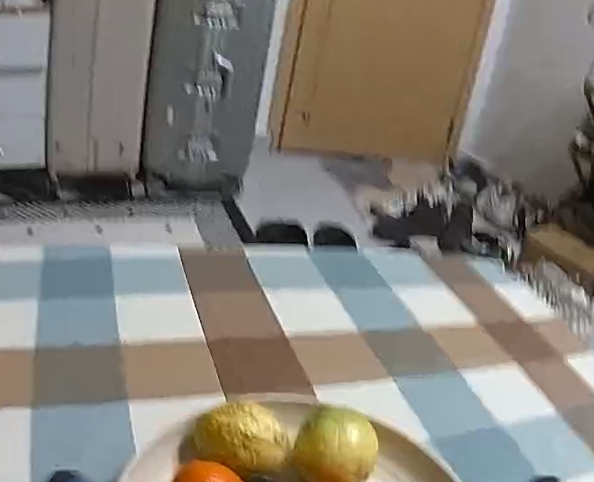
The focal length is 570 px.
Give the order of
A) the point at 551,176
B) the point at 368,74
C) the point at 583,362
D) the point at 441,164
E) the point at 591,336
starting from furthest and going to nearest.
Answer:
1. the point at 441,164
2. the point at 368,74
3. the point at 551,176
4. the point at 591,336
5. the point at 583,362

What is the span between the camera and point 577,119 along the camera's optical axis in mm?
2040

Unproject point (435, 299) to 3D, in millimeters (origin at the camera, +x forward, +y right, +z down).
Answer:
(548, 138, 56)

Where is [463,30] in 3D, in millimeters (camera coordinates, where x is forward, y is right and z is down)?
(2401, 750, -987)

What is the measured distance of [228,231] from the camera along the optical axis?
1645mm

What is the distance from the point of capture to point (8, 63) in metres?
1.43

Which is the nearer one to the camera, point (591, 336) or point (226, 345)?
point (226, 345)

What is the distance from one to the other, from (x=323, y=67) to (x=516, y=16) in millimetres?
956

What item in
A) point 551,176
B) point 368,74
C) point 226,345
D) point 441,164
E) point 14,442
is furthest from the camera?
point 441,164

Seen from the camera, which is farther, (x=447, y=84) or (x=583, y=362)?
(x=447, y=84)

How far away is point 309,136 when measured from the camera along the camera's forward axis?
2436 millimetres

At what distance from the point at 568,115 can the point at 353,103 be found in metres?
0.92

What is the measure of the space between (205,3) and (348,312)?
131.4 centimetres

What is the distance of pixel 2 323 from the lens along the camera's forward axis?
0.40 meters

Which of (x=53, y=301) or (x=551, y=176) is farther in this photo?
(x=551, y=176)

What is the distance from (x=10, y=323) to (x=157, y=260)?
0.16m

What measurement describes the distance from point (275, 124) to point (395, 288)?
1891mm

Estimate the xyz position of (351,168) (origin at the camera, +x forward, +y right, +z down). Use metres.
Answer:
(2.387, 0.229, -0.313)

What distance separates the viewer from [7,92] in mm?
1471

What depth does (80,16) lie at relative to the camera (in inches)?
56.61

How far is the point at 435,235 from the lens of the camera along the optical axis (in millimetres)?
1769

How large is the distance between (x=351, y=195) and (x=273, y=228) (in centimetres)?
49.7

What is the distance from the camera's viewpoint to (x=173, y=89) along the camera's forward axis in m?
1.63
